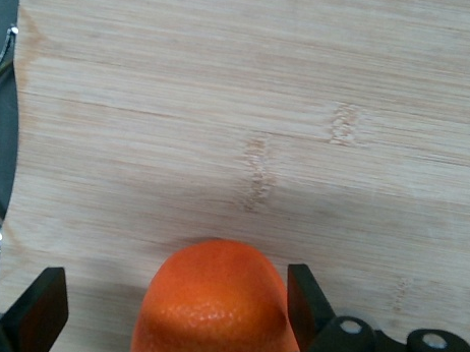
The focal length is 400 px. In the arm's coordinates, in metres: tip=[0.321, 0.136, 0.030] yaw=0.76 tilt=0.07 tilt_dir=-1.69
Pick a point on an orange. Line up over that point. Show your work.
Orange: at (215, 313)
Spot straight below the gripper: (178, 292)
Error right in the picture ≈ 0.016 m
Error up in the picture ≈ 0.003 m
Picture right, in the arm's axes = (cos(yaw), sin(yaw)) = (cos(0.76), sin(0.76)) = (0.725, 0.689)
Picture up, in the arm's axes = (-sin(yaw), cos(yaw)) = (-0.689, 0.725)
Move = error right * picture right + error up * picture up = 0.016 * (0.725, 0.689) + 0.003 * (-0.689, 0.725) = (0.010, 0.013) m
Target = tip + move = (0.321, 0.136) + (0.010, 0.013) = (0.331, 0.149) m
Length of the move = sqrt(0.010^2 + 0.013^2) = 0.016 m
Lined up already (within 0.02 m)? 0.016 < 0.02, so yes
